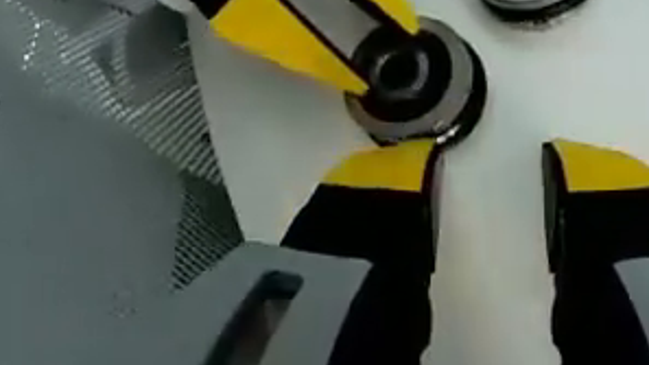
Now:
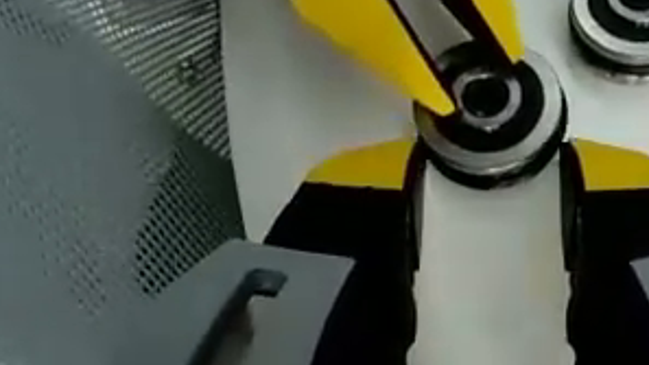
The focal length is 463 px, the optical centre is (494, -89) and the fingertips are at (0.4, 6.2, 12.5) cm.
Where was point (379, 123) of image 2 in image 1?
[331, 120]
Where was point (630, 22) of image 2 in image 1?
out of view
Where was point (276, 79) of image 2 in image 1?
[244, 104]
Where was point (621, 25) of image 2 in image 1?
out of view
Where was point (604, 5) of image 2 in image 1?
out of view
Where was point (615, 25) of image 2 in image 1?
out of view
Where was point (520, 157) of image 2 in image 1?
[444, 118]
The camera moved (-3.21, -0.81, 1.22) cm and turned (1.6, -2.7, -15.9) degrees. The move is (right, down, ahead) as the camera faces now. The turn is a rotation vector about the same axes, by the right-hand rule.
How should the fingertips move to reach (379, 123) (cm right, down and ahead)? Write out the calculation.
In image 1: (331, 120)
Lens distortion: too large to triangulate
Depth ~ 13.3 cm
Right of the camera ~ -3.7 cm
Down from the camera ~ 6.7 cm
From the fingertips = (right, down, depth) - fingertips = (-3.7, 6.7, 13.3) - (0.4, 6.2, 12.5) = (-4.1, 0.5, 0.8) cm
Would the fingertips close on that exact spot? maybe
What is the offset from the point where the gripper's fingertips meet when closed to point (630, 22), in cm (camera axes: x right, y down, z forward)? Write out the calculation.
In image 1: out of view, so can't triangulate
Depth ~ 13.3 cm
Right of the camera ~ 4.1 cm
Down from the camera ~ 3.4 cm
From the fingertips = (right, down, depth) - fingertips = (4.1, 3.4, 13.3) - (0.4, 6.2, 12.5) = (3.7, -2.8, 0.8) cm
Would the fingertips close on that exact spot? no
